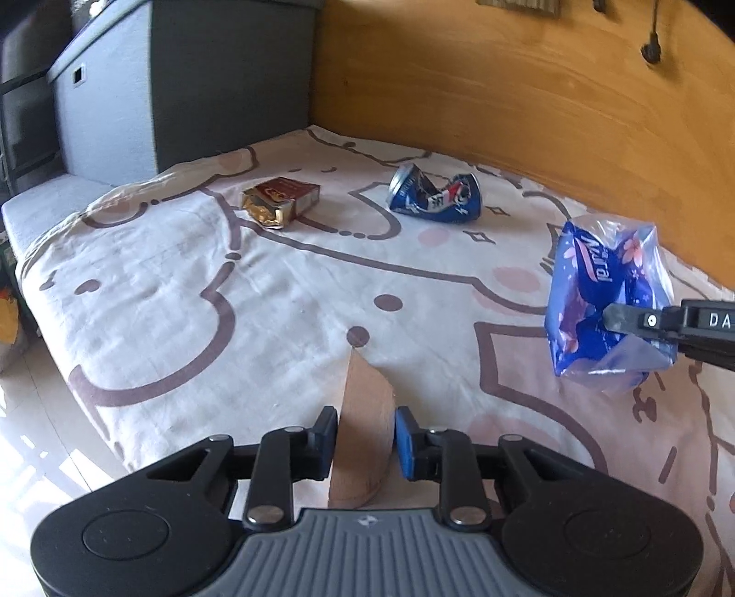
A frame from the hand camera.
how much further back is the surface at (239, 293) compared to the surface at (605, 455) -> about 79 millimeters
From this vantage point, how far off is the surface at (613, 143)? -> about 374 millimeters
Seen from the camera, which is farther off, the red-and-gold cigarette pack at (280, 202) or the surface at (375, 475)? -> the red-and-gold cigarette pack at (280, 202)
